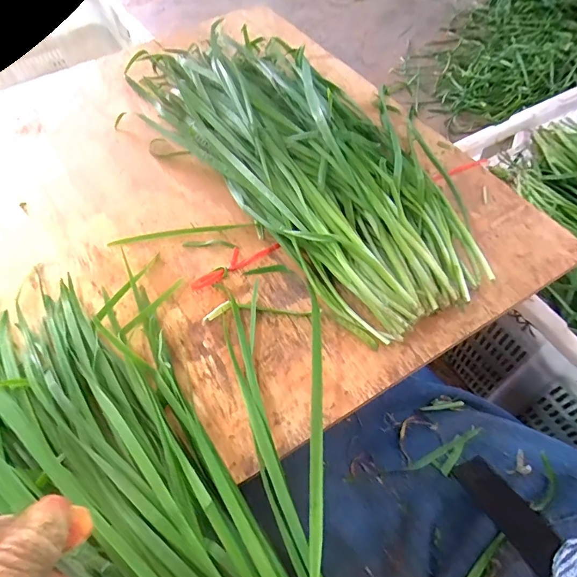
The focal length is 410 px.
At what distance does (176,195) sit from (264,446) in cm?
27.5

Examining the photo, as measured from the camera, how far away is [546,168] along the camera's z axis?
2.090ft

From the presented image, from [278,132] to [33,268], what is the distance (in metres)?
0.27

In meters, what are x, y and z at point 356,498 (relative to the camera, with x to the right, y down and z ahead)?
(0.059, 0.180, 0.350)

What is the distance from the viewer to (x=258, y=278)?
1.198ft

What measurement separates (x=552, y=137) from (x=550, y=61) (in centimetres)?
84.5

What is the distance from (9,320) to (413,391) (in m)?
0.40

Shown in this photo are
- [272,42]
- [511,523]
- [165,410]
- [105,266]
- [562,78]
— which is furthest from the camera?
[562,78]

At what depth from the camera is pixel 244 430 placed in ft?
0.97

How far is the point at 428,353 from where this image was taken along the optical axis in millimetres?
321

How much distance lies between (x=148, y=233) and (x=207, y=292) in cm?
9.8

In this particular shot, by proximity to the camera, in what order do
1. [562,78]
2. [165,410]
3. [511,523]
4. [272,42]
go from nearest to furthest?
[165,410] < [511,523] < [272,42] < [562,78]

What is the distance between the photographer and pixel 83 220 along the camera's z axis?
0.42 meters

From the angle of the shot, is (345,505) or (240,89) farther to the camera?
(240,89)

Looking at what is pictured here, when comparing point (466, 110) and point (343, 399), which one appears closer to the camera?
point (343, 399)

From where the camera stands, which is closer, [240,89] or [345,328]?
[345,328]

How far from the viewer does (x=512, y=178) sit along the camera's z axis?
0.63 metres

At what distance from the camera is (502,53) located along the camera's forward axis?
4.610ft

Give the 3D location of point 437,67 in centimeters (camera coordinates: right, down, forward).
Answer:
(52.6, -78.0, 144.0)

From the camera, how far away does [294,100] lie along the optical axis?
0.42 metres

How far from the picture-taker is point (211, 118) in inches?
17.15

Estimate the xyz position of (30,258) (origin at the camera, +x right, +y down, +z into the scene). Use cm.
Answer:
(-24.7, -2.9, 39.1)

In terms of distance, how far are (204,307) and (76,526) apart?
195 mm
